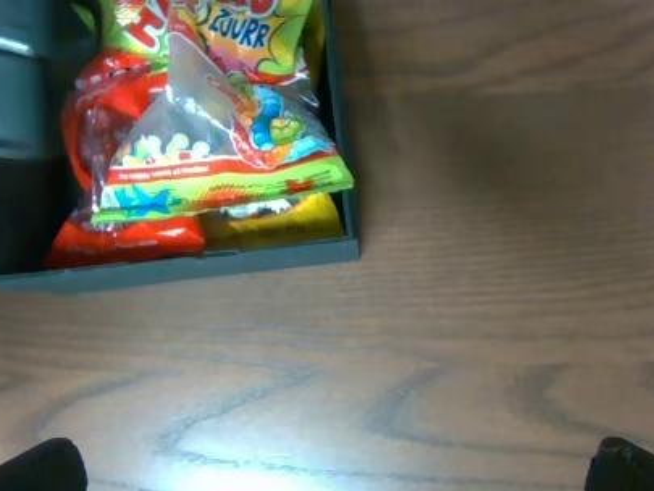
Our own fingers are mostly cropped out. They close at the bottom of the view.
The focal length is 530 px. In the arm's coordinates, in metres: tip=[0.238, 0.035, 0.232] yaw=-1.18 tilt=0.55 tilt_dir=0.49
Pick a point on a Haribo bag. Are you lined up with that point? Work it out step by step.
Haribo bag: pixel (226, 146)
Where the gripper would land: (356, 388)
Gap right in the image ~ -0.060 m
Gap up in the image ~ 0.122 m
Image right, in the arm's axes = (cos(yaw), sin(yaw)) = (cos(-1.18), sin(-1.18)) = (0.381, -0.925)
Image up, in the arm's axes = (-sin(yaw), cos(yaw)) = (0.925, 0.381)
Move = gap right * image right + gap up * image up = -0.060 * (0.381, -0.925) + 0.122 * (0.925, 0.381) = (0.090, 0.102) m
New position = tip + move = (0.238, 0.035) + (0.090, 0.102) = (0.328, 0.137) m
Distance to move = sqrt(0.090**2 + 0.102**2) = 0.136 m
Lined up (within 0.02 m)? 0.136 >= 0.02, so no
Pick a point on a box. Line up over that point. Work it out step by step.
Box: pixel (29, 184)
Where the gripper would land: (356, 388)
Gap right in the image ~ -0.196 m
Gap up in the image ~ 0.123 m
Image right, in the arm's axes = (cos(yaw), sin(yaw)) = (cos(-1.18), sin(-1.18)) = (0.381, -0.925)
Image up, in the arm's axes = (-sin(yaw), cos(yaw)) = (0.925, 0.381)
Move = gap right * image right + gap up * image up = -0.196 * (0.381, -0.925) + 0.123 * (0.925, 0.381) = (0.039, 0.228) m
New position = tip + move = (0.238, 0.035) + (0.039, 0.228) = (0.277, 0.263) m
Distance to move = sqrt(0.039**2 + 0.228**2) = 0.231 m
Lined up before the move (within 0.02 m)? 0.231 >= 0.02, so no
